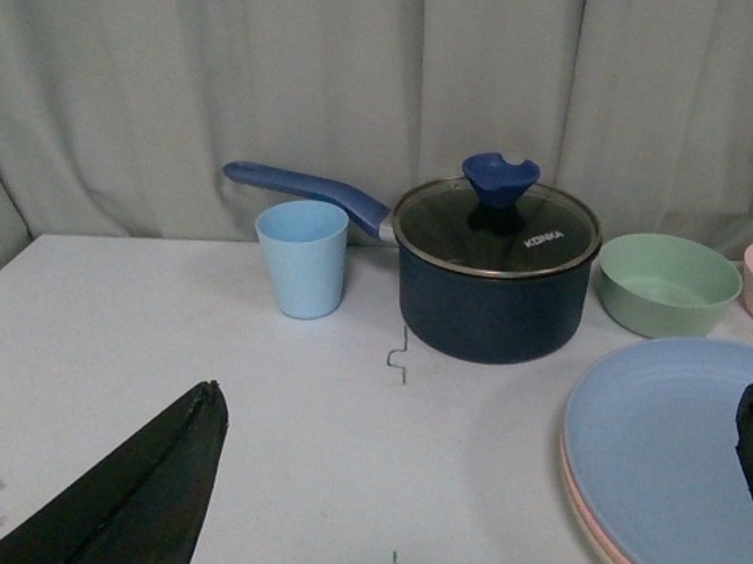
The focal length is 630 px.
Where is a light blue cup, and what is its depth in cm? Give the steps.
Pixel: (294, 230)
Endpoints: (297, 201), (325, 314)
Size in the image = sqrt((325 - 297)**2 + (314 - 201)**2) = 116 px
Real size ~ 10.2 cm
Depth = focal length * real size / size in the image = 630 * 10.2 / 116 = 55.4 cm
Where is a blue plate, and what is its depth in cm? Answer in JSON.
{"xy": [651, 415], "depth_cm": 44.0}
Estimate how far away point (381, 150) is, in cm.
57.4
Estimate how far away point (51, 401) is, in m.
0.464
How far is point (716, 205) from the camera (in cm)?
60.6
